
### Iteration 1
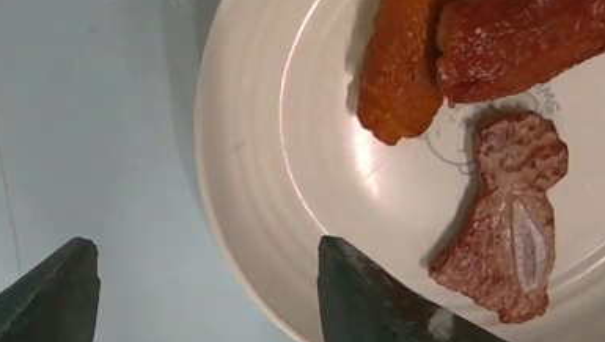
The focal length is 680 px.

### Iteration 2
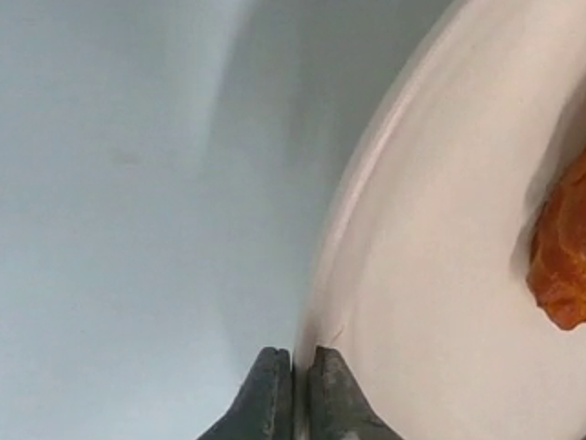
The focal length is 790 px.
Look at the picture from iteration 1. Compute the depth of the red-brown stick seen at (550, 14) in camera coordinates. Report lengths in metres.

It's about 0.209 m away.

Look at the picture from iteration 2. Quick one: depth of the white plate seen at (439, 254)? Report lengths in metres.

It's about 0.162 m away.


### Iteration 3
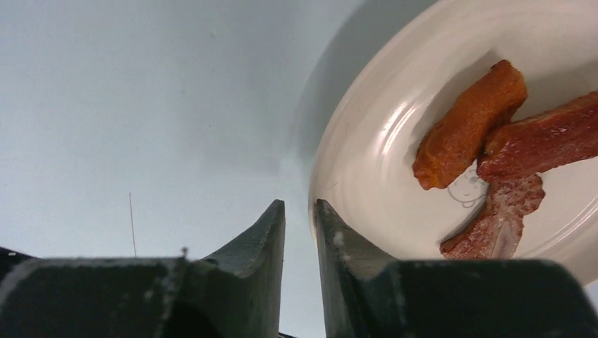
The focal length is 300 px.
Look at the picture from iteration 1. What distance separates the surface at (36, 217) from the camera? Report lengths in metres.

The camera is 0.230 m from the surface at (36, 217).

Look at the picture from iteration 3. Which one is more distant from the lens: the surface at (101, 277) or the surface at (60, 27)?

It's the surface at (60, 27).


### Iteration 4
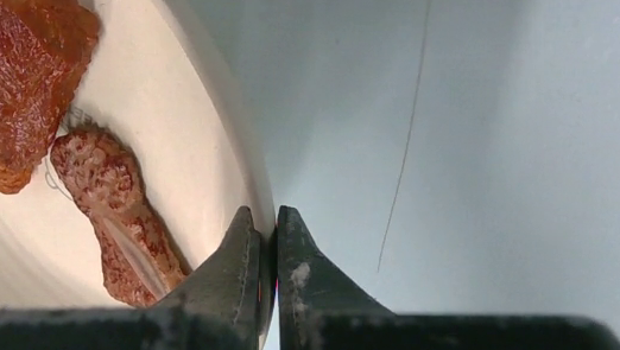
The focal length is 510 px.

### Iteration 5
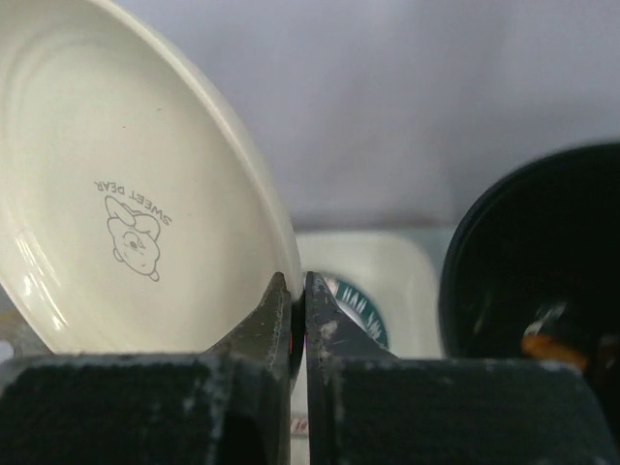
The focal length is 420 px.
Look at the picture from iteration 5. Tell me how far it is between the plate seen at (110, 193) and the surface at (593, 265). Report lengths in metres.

It comes to 0.400 m.

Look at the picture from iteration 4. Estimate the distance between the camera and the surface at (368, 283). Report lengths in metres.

0.205 m from the camera.

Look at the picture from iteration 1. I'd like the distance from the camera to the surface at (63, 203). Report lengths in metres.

Around 0.230 m.

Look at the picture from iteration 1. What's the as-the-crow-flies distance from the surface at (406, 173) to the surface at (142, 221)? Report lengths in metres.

0.096 m or so.

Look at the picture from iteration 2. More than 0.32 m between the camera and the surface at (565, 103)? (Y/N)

N.

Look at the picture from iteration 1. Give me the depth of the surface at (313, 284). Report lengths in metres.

It's about 0.247 m away.

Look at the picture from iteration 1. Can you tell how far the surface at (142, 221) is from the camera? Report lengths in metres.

Maybe 0.238 m.

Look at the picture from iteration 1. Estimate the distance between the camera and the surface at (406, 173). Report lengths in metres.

The surface at (406, 173) sits about 0.247 m away.

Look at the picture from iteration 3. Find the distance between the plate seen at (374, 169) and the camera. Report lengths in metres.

0.161 m.

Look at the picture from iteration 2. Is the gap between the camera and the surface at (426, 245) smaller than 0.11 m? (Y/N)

N.

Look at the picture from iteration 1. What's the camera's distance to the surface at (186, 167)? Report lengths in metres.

Estimated at 0.235 m.

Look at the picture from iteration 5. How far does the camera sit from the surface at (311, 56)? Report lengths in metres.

Its depth is about 0.373 m.

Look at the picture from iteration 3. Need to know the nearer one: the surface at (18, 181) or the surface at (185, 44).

the surface at (185, 44)

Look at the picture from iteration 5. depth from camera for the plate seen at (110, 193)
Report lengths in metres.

That's 0.175 m.

